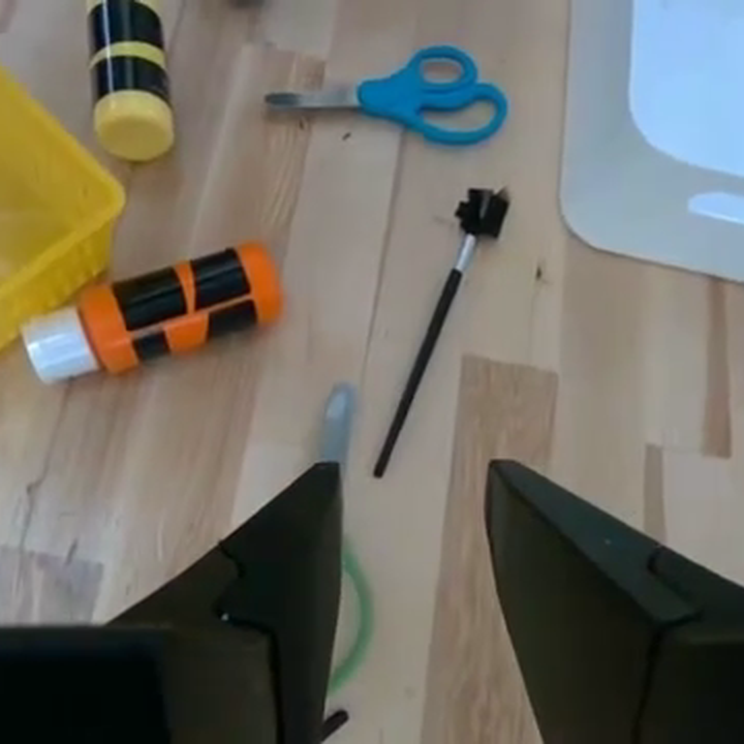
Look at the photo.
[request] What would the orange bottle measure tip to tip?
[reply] 98 mm.
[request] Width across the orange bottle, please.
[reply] 31 mm.
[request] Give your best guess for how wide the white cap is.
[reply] 22 mm.
